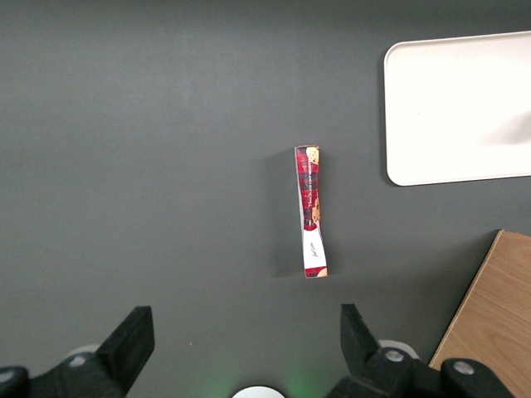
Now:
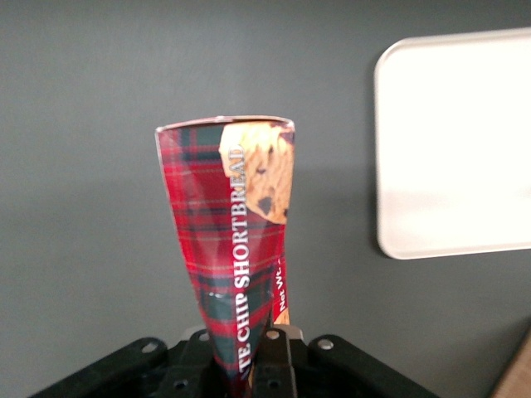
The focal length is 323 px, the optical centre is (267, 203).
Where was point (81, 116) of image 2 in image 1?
[197, 88]
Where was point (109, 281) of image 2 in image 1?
[205, 199]
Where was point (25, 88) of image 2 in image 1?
[165, 70]
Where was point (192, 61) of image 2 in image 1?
[269, 54]
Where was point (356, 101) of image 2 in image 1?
[371, 80]
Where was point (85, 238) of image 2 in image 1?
[192, 168]
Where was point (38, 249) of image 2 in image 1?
[161, 176]
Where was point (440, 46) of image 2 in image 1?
[424, 45]
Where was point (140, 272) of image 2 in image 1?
[226, 193]
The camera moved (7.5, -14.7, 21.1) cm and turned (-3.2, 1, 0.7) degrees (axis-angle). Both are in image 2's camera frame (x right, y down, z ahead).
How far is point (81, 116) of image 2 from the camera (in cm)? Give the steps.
In image 1: (197, 88)
Lens distortion: small
Corrected for the turn = (197, 88) rotated by (3.2, -1, -0.7) degrees = (188, 68)
Shift in x = 188 - 81 = 107 px
Pixels from centre = 188 - 267 = -79 px
Depth = (focal length * move right - pixels from centre * move ahead) / shift = (323 * 7.5 - (-79) * 21.1) / 107 = (2422.5 - (-1666.9)) / 107 = 4089.4 / 107 = 38.2 cm
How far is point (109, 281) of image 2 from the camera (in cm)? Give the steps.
In image 1: (205, 199)
Lens distortion: small
Corrected for the turn = (205, 199) rotated by (3.2, -1, -0.7) degrees = (199, 182)
Shift in y = 182 - 281 = -99 px
Pixels from centre = 182 - 203 = -21 px
Depth = (focal length * move down - pixels from centre * move ahead) / shift = (323 * (-14.7) - (-21) * 21.1) / (-99) = (-4748.1 - (-443.1)) / (-99) = -4305 / (-99) = 43.5 cm
